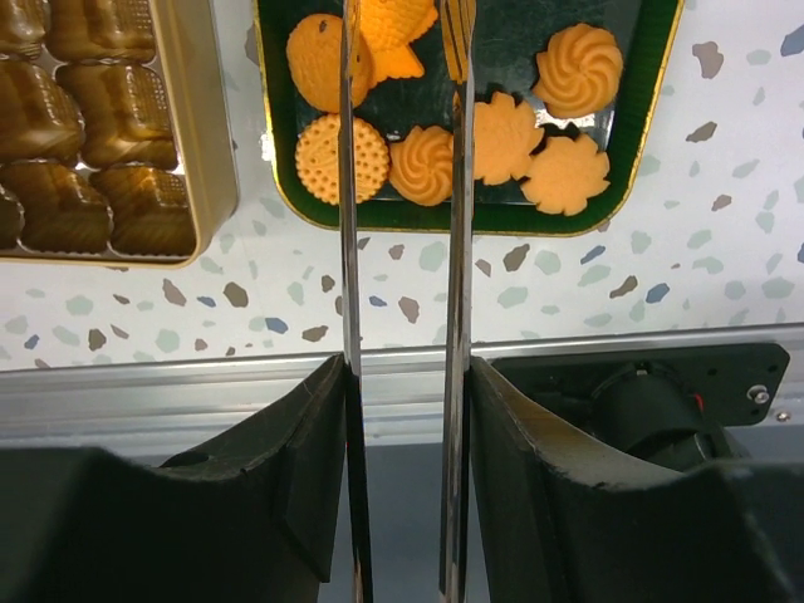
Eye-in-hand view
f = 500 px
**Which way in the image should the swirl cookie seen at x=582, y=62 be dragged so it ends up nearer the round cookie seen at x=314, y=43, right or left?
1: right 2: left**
2

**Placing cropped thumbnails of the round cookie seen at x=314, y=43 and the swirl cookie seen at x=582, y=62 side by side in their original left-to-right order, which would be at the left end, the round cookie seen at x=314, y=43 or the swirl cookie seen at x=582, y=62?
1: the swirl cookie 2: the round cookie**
2

